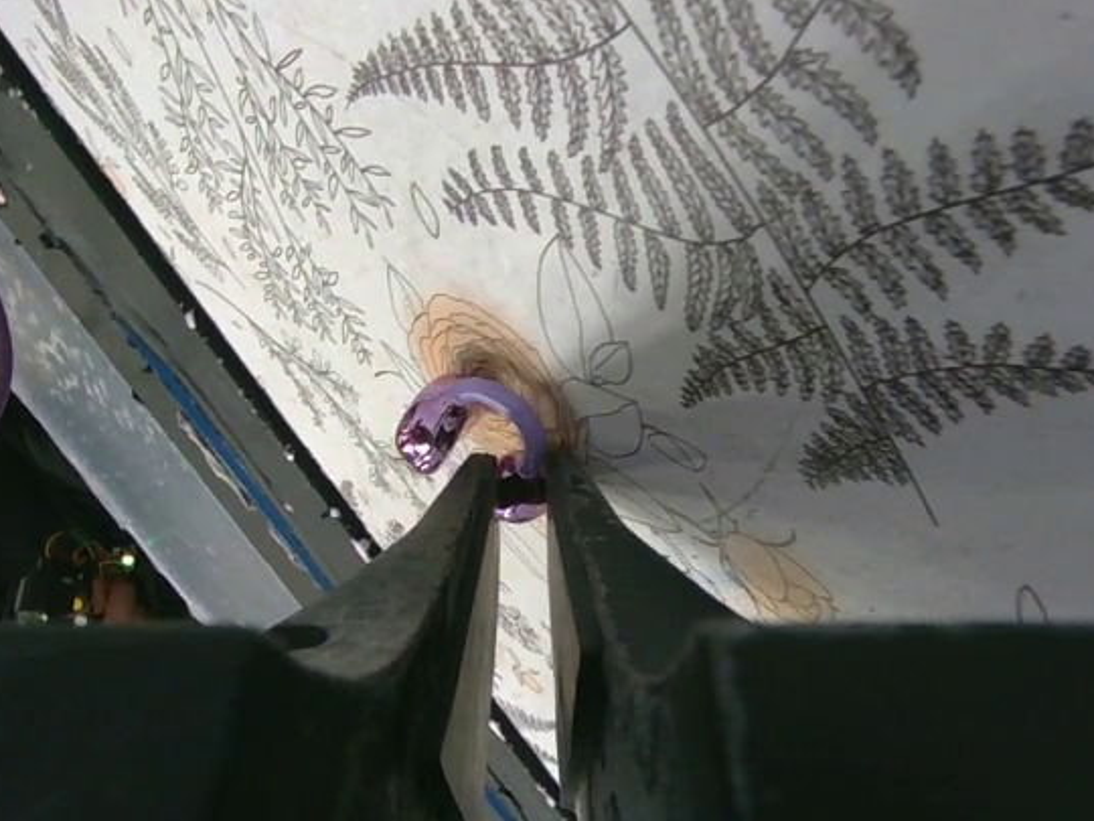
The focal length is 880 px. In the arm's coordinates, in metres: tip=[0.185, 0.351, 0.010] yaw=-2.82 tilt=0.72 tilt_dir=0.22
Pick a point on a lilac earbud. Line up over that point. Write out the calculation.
Lilac earbud: pixel (434, 422)
Where the gripper would land: (549, 446)
Gap right in the picture ≈ -0.019 m
Gap up in the picture ≈ -0.001 m
Picture right, in the arm's axes = (cos(yaw), sin(yaw)) = (cos(-2.82), sin(-2.82)) = (-0.949, -0.316)
Picture up, in the arm's axes = (-sin(yaw), cos(yaw)) = (0.316, -0.949)
Move = gap right * picture right + gap up * picture up = -0.019 * (-0.949, -0.316) + (-0.001) * (0.316, -0.949) = (0.018, 0.007) m
Goal = tip + move = (0.185, 0.351) + (0.018, 0.007) = (0.203, 0.358) m
Length of the move = sqrt(0.018^2 + 0.007^2) = 0.019 m
Lined up before moving (within 0.02 m)? 0.019 < 0.02, so yes
